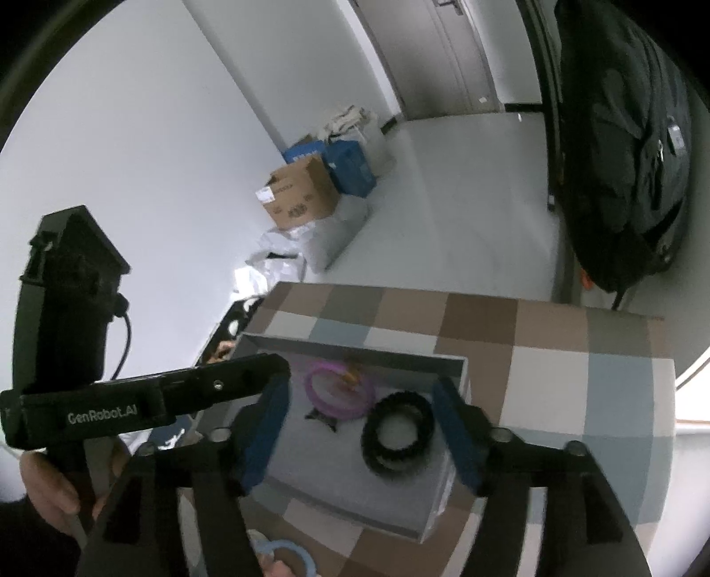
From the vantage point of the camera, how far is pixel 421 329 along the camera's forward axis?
229mm

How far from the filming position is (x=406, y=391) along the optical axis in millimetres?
192

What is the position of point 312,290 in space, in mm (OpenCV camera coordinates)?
(-59, -21, 315)

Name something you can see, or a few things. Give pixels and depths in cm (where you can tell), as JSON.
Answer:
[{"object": "checkered table", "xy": [555, 355], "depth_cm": 16.4}, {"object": "shallow grey tray", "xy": [355, 351], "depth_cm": 16.9}, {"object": "pale blue ring", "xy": [289, 555]}]

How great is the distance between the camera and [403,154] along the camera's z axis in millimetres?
1503

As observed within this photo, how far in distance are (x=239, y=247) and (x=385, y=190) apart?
74.7cm

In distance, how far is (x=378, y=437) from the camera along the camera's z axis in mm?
183

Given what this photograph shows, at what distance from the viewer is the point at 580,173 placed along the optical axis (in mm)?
246

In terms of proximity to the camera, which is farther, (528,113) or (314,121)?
(528,113)

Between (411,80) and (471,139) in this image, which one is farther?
(411,80)

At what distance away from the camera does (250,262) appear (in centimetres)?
105.0

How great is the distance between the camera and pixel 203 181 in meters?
0.845

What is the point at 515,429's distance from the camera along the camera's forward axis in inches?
5.84

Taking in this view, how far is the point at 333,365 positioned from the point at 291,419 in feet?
0.261

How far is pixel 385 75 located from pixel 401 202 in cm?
152.3

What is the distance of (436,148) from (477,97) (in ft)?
2.734

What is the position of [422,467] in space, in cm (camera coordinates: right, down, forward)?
(4.0, 10.6, 15.7)

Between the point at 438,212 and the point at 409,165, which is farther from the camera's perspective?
the point at 409,165
